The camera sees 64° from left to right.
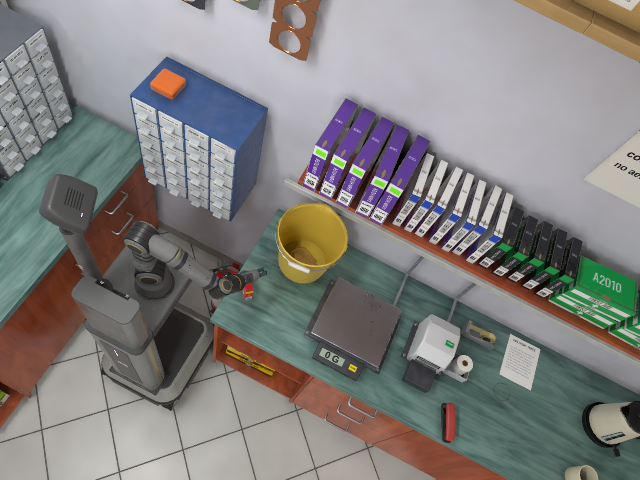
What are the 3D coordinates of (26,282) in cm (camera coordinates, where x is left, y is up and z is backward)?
(111.9, -16.2, -193.7)

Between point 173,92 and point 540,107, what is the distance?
114.1 centimetres

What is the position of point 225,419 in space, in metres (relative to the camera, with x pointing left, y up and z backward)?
(0.496, -0.942, -2.665)

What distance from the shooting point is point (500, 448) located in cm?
201.4

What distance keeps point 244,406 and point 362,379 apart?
3.127 feet

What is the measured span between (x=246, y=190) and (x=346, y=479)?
1.615 metres

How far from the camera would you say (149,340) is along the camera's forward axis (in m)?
1.852

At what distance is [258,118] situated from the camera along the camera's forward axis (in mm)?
1765

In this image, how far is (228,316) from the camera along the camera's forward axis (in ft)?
6.673

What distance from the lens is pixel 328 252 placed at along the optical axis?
7.178ft

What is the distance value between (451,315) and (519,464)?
0.629 meters

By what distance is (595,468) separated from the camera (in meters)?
2.054

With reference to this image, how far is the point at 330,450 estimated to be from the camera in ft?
8.858

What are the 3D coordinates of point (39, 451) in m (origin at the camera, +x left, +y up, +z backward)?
(1.345, -1.014, -2.435)

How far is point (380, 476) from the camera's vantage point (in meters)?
2.691

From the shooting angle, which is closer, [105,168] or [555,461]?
[555,461]

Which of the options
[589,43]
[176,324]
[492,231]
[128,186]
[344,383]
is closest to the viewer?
[589,43]

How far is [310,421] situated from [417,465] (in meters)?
0.594

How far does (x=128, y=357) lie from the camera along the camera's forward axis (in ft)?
6.296

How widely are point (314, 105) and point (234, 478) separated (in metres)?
1.900

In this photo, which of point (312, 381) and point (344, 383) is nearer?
point (344, 383)

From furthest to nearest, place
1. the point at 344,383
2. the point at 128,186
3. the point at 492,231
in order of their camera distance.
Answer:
1. the point at 128,186
2. the point at 344,383
3. the point at 492,231

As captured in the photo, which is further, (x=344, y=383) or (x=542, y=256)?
(x=344, y=383)
